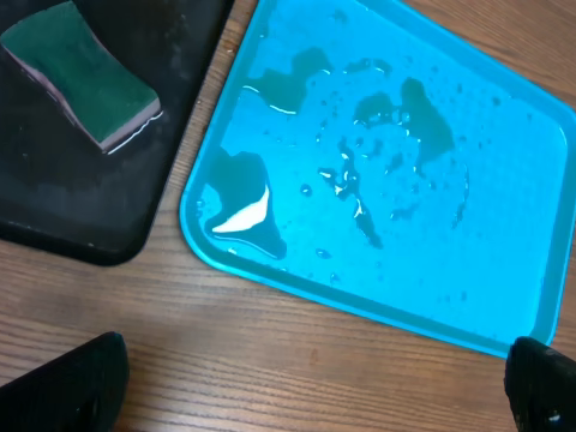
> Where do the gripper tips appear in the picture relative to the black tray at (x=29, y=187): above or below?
Below.
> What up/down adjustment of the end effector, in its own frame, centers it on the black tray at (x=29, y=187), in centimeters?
3.0 cm down.
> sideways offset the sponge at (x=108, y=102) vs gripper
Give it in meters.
0.147 m to the left.
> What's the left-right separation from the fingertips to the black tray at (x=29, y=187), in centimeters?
20.5 cm to the left.
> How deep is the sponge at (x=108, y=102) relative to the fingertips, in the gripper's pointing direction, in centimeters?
21.0 cm.
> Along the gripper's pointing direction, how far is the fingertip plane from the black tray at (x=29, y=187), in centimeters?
18.5 cm.
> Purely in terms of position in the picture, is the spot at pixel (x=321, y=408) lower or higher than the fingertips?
Lower.
